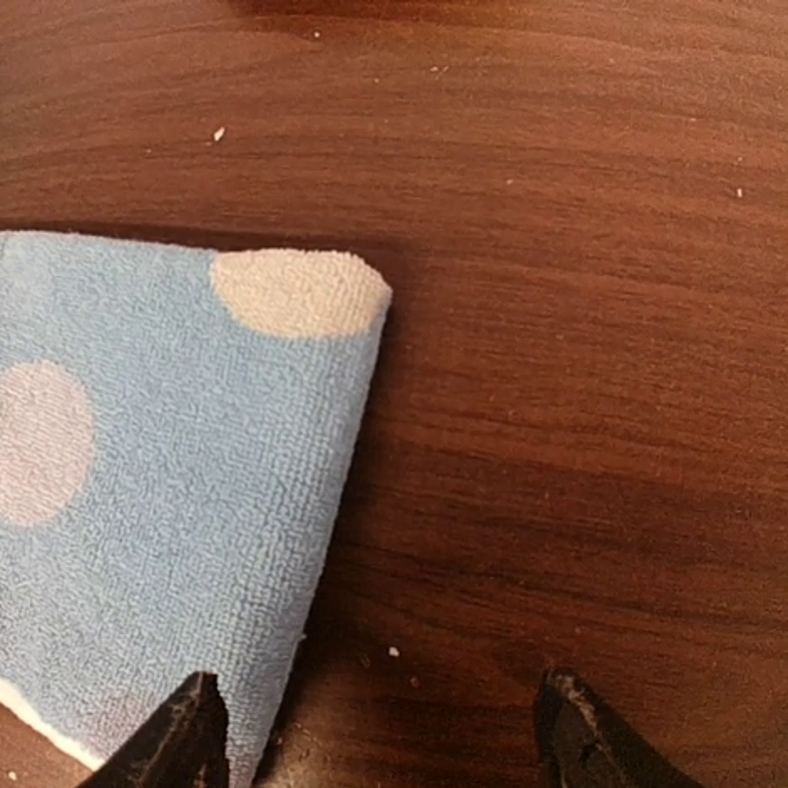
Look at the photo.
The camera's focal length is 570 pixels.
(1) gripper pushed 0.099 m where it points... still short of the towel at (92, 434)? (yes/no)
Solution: no
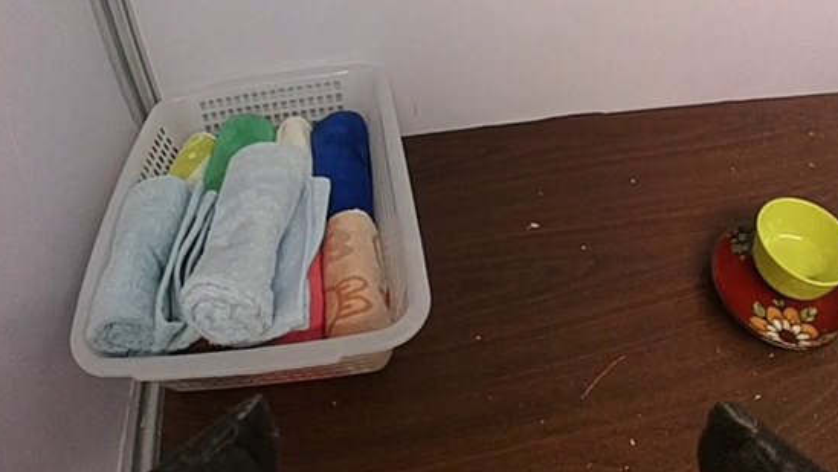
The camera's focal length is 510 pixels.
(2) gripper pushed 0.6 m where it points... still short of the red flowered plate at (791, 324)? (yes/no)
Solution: no
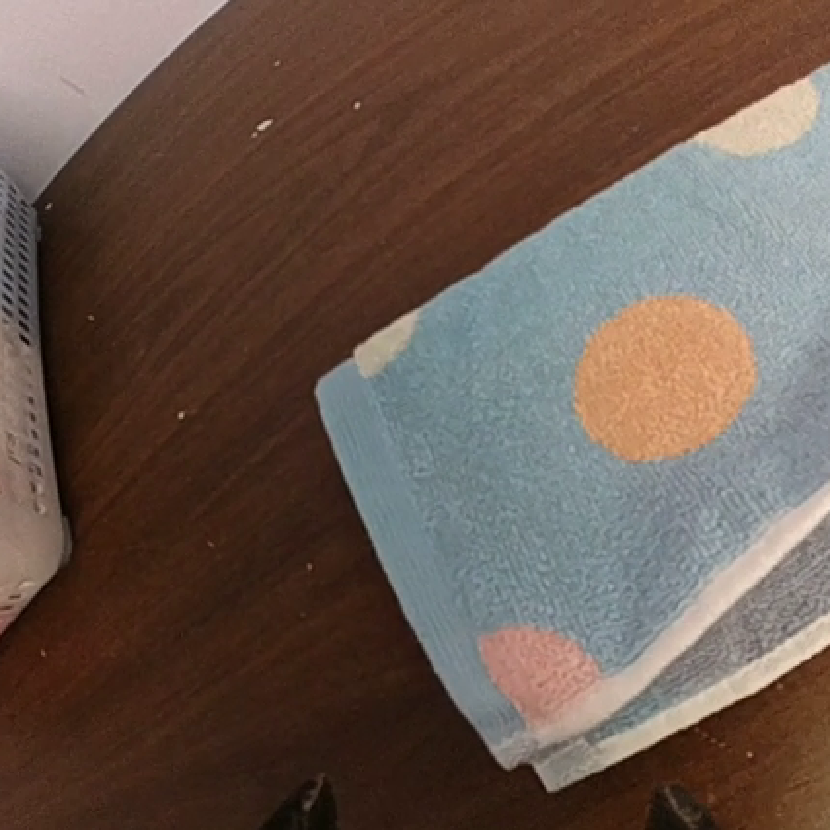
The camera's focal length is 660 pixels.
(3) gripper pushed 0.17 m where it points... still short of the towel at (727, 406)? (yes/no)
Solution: no
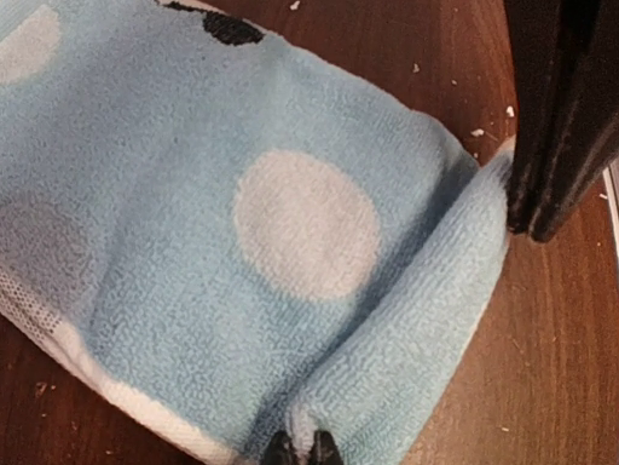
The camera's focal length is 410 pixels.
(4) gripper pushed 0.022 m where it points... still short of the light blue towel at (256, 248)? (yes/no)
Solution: yes
